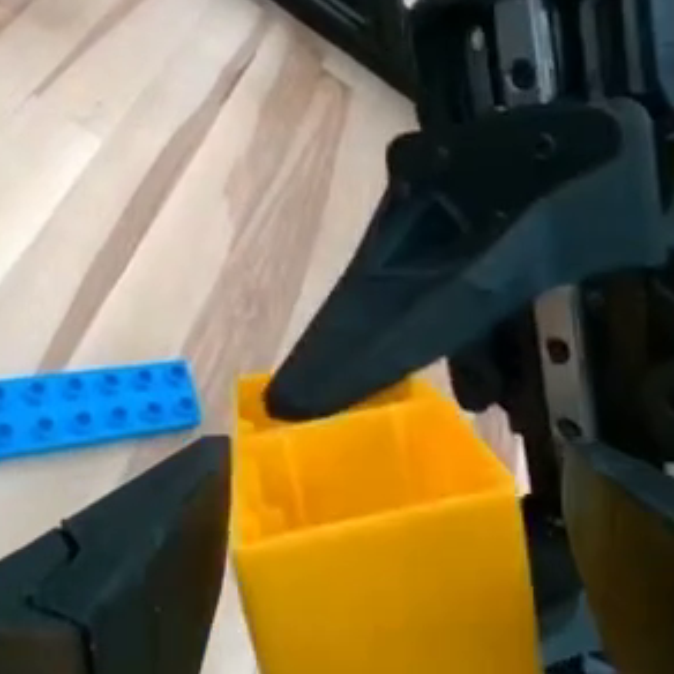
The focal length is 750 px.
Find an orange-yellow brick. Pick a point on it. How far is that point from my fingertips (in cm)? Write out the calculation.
Where the fingertips would meet: at (402, 470), depth: about 10.9 cm
Orange-yellow brick: at (379, 536), depth: about 8.2 cm
Ahead = object depth - fingertip depth = 8.2 - 10.9 = -2.7 cm
Right of the fingertips: about -0.5 cm
Down from the fingertips: about 0.3 cm
Total distance = sqrt(ahead^2 + right^2 + down^2) = sqrt((-2.7)^2 + (-0.5)^2 + 0.3^2) = 2.8 cm
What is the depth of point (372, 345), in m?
0.120
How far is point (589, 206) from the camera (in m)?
0.136
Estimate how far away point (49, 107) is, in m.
0.398
